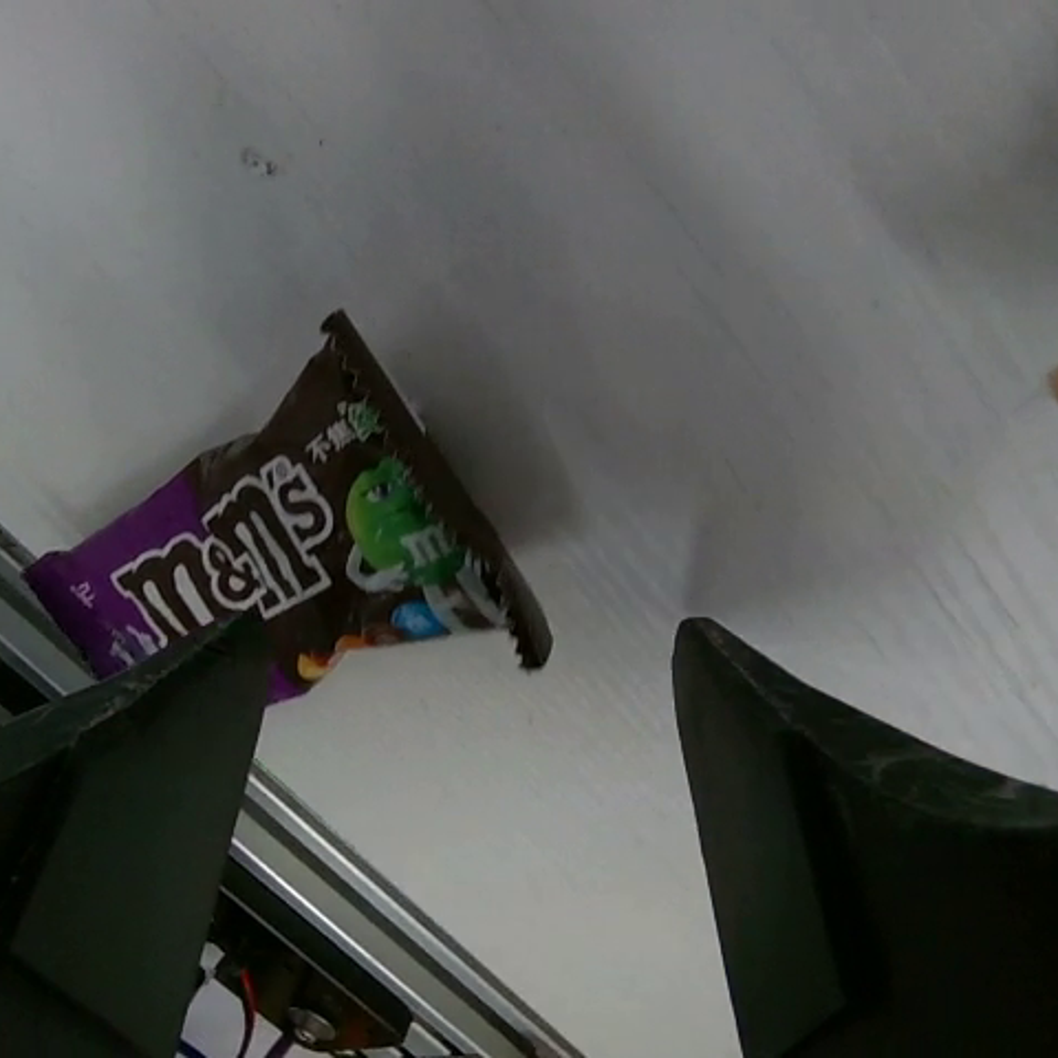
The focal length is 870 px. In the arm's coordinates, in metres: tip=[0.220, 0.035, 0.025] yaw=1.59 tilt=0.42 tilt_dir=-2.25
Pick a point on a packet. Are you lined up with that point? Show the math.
Packet: at (329, 523)
Spot straight below the gripper: (465, 634)
Gap right in the picture: about -0.023 m
Gap up in the picture: about 0.019 m
Picture right, in the arm's axes = (cos(yaw), sin(yaw)) = (cos(1.59), sin(1.59)) = (-0.019, 1.000)
Picture up, in the arm's axes = (-sin(yaw), cos(yaw)) = (-1.000, -0.019)
Move = gap right * picture right + gap up * picture up = -0.023 * (-0.019, 1.000) + 0.019 * (-1.000, -0.019) = (-0.019, -0.023) m
New position = tip + move = (0.220, 0.035) + (-0.019, -0.023) = (0.201, 0.012) m
Distance to move = sqrt((-0.019)^2 + (-0.023)^2) = 0.030 m
Lined up (within 0.02 m)? 0.030 >= 0.02, so no
